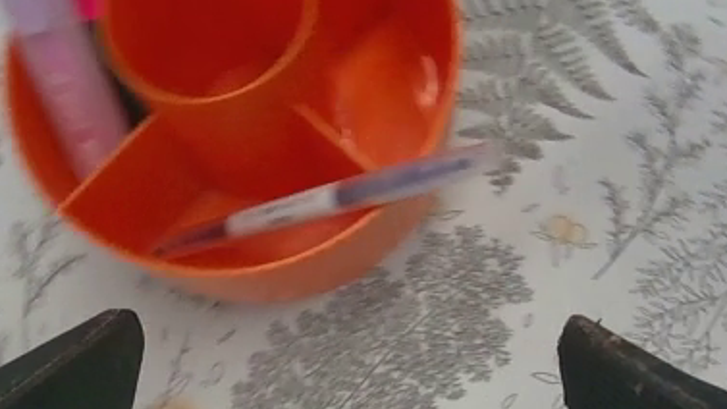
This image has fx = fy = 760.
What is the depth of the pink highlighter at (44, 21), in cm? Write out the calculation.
Actual size ≈ 2.0 cm
Edge pixels: (17, 34), (77, 8)
Size in the image = √((77 - 17)² + (34 - 8)²) = 65 px
Distance = focal length · actual size / size in the image = 760 · 2.0 / 65 = 23.4 cm
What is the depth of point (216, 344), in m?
0.313
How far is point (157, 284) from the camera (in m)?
0.321
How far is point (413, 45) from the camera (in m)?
0.306
